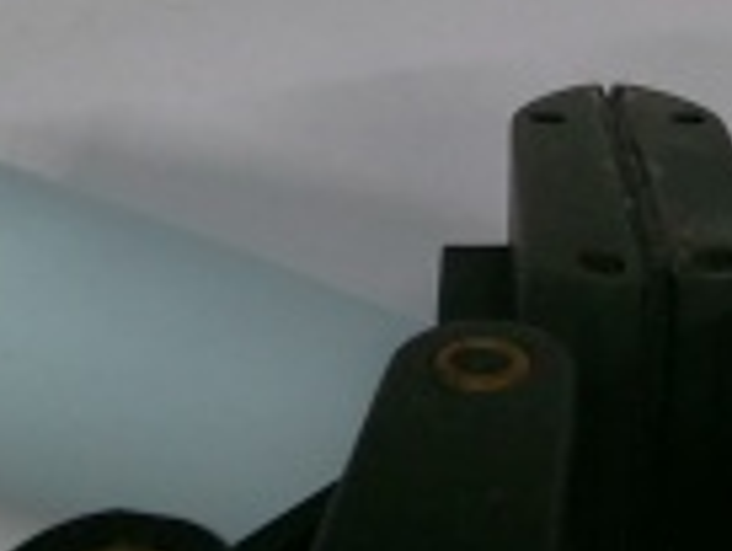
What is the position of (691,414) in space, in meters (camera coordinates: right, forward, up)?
(0.023, 0.078, -0.010)

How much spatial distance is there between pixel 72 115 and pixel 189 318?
0.04m

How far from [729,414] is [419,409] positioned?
0.02 meters

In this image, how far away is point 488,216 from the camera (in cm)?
13.2

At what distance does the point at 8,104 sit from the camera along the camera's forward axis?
0.464 feet

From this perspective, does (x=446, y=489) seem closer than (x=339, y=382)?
Yes

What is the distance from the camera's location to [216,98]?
0.453 feet

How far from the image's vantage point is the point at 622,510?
0.265 ft

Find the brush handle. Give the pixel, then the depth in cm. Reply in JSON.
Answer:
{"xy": [93, 350], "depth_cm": 11.5}

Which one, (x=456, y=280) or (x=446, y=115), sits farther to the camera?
(x=446, y=115)

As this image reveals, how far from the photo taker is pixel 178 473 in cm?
10.2

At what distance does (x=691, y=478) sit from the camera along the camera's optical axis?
0.262ft

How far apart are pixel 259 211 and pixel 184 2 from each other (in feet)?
0.09

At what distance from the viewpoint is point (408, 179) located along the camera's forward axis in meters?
0.13

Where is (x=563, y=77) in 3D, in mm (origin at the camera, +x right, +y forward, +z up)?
(23, 132, 23)

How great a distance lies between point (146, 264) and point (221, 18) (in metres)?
0.04

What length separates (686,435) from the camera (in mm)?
79

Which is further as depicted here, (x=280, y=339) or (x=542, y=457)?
(x=280, y=339)
